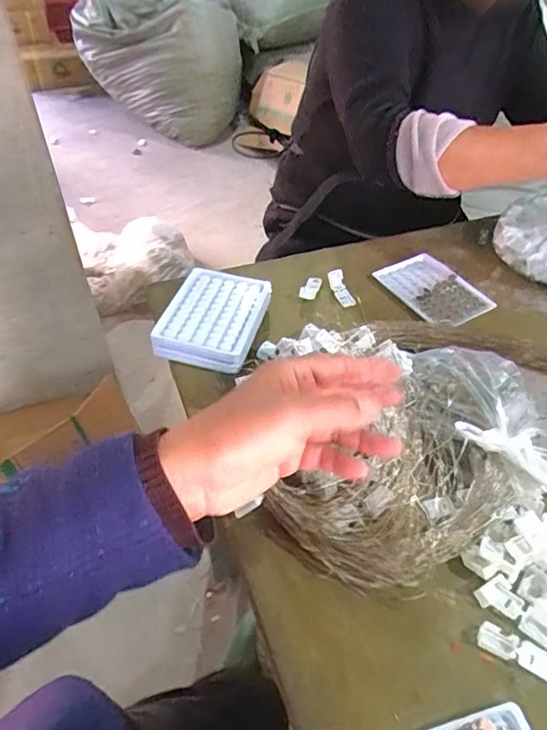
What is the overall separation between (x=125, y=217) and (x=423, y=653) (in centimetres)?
193.0

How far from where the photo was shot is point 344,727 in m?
0.340

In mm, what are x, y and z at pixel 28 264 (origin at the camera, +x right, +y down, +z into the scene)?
(-451, -185, 945)

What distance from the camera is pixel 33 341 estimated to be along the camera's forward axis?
103.9 cm

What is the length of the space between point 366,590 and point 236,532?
0.372ft

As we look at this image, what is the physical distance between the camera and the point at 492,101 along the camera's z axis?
2.683 feet

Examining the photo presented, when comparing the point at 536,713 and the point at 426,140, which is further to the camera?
the point at 426,140

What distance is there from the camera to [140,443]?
0.921ft

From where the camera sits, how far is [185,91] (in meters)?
2.373

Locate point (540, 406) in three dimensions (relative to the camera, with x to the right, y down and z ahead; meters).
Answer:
(0.247, 0.038, 0.473)

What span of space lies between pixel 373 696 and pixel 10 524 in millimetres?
265

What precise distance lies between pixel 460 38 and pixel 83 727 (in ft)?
2.951

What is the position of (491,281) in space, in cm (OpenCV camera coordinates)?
(29.0, -11.1, 68.3)

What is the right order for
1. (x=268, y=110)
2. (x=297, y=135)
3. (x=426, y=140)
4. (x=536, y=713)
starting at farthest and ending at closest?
1. (x=268, y=110)
2. (x=297, y=135)
3. (x=426, y=140)
4. (x=536, y=713)

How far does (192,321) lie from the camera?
55.6cm

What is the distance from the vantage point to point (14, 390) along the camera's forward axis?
110.4cm

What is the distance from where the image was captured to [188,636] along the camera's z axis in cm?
101.7

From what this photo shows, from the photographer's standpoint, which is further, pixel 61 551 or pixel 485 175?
pixel 485 175

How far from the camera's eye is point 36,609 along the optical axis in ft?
0.900

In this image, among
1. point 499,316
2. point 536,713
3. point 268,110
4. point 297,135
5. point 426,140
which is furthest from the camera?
point 268,110

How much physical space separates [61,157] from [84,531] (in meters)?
2.315

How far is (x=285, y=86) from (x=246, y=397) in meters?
2.460
